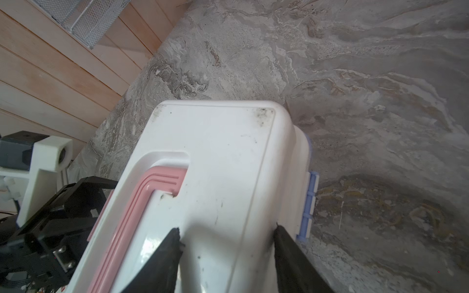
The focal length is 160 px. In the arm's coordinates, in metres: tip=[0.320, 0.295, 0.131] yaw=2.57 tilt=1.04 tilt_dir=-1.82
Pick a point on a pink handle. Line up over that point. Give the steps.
Pink handle: pixel (162, 178)
Spot straight below the gripper: (221, 237)
Error right in the picture ≈ -0.050 m
Error up in the picture ≈ 0.038 m
Picture right, in the arm's axes = (cos(yaw), sin(yaw)) = (cos(2.57), sin(2.57)) = (-0.841, 0.541)
Picture up, in the arm's axes = (-sin(yaw), cos(yaw)) = (-0.541, -0.841)
Move = error right × picture right + error up × picture up = -0.050 × (-0.841, 0.541) + 0.038 × (-0.541, -0.841) = (0.021, -0.059) m
Goal = tip + move = (0.320, 0.295) + (0.021, -0.059) = (0.341, 0.236) m
Length of the move = √(0.021² + (-0.059)²) = 0.063 m
Lined up already (within 0.02 m)? 0.063 ≥ 0.02, so no
